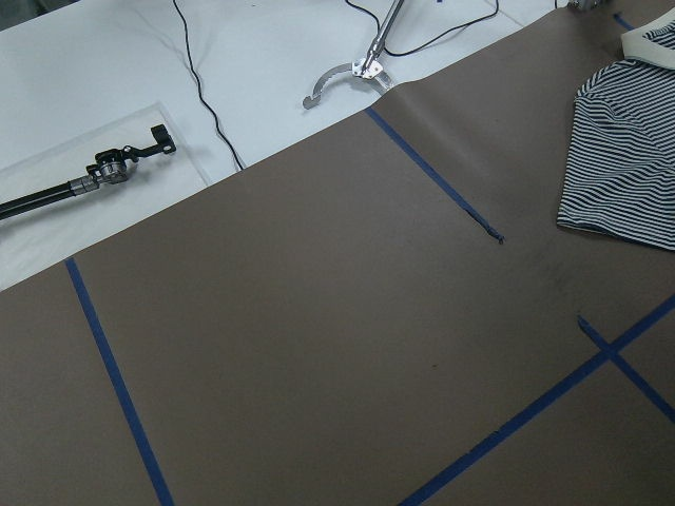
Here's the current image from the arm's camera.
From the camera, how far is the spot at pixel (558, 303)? 0.489 metres.
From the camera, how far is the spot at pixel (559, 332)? 0.473 metres.
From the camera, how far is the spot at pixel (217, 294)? 0.512 metres.
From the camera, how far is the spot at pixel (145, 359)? 0.479 metres.
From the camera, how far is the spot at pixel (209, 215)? 0.565 metres.
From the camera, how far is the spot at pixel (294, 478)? 0.419 metres.
